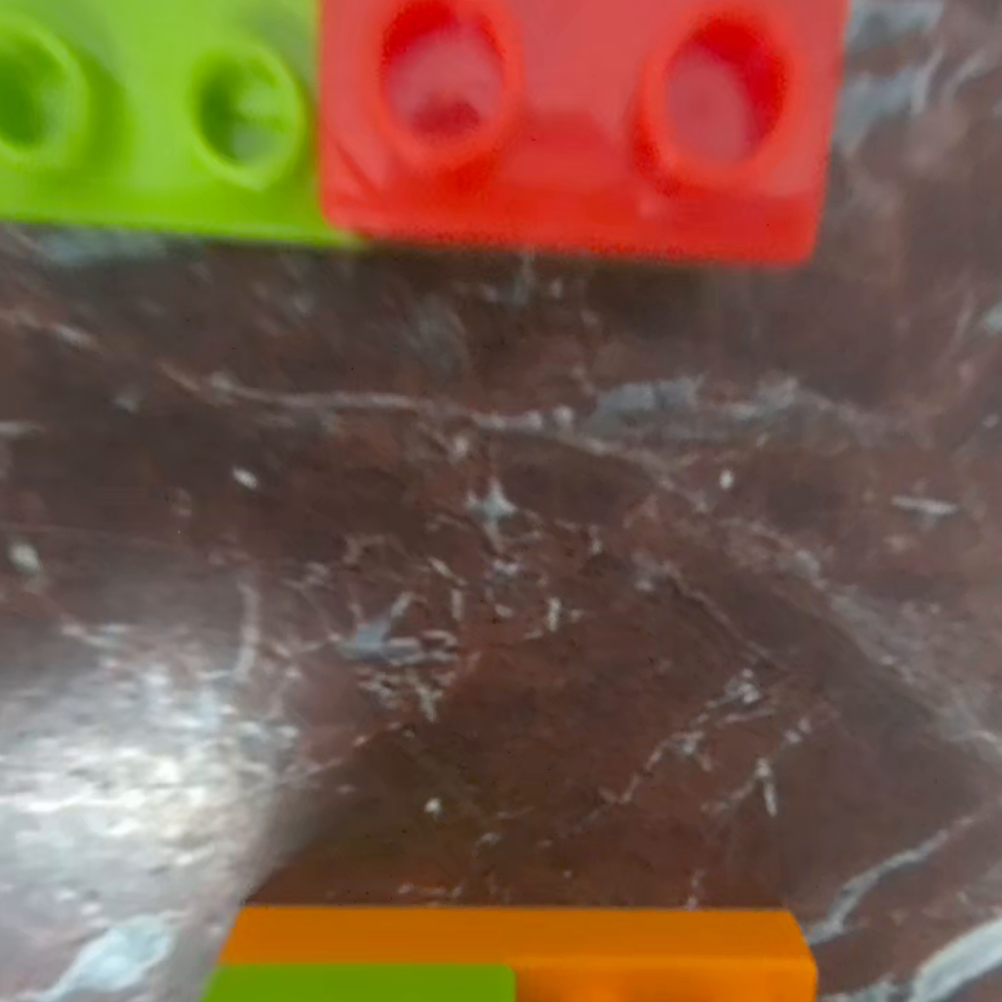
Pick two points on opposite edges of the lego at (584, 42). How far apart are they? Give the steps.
True span ≈ 3.1 cm
Edges: (323, 42), (841, 42)
Apparent span = 841 - 323 = 518 px
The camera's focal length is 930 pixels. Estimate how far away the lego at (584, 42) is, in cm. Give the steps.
Depth = focal length × true span / apparent span = 930 × 3.1 / 518 = 5.6 cm
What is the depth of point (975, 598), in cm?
9.7
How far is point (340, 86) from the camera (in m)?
0.06
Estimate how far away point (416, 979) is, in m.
0.10
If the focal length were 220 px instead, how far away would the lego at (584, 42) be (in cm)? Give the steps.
Depth = focal length × true span / apparent span = 220 × 3.1 / 518 = 1.3 cm
